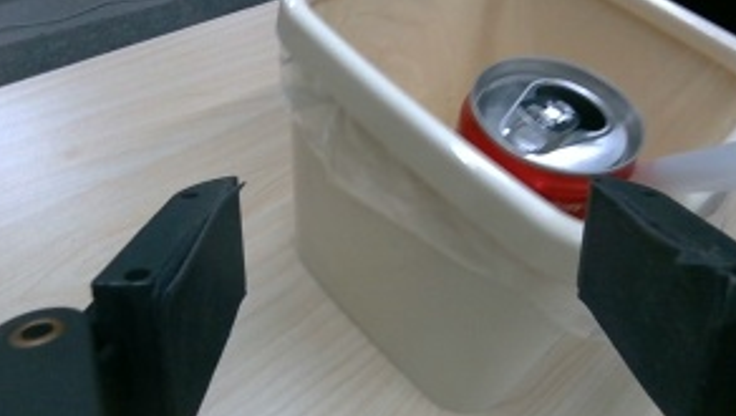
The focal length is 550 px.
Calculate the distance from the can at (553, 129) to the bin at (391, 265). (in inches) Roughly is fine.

about 3 in

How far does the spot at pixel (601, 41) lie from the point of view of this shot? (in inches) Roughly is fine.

about 10 in

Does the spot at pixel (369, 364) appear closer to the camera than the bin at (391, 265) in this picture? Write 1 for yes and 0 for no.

0

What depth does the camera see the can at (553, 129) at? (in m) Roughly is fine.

about 0.16 m

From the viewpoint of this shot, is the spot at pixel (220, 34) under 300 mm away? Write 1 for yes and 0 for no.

0

